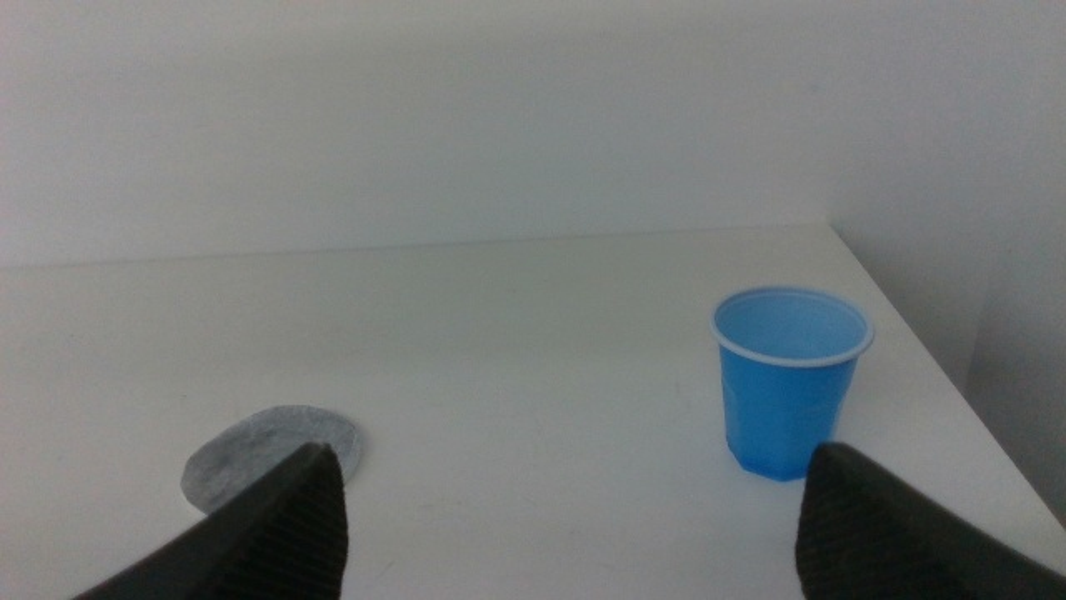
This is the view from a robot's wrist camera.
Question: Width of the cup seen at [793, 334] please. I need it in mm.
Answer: My estimate is 56 mm.

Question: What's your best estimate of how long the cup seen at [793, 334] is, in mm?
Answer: Maybe 88 mm.

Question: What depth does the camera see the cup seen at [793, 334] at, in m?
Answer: 0.367 m or so.

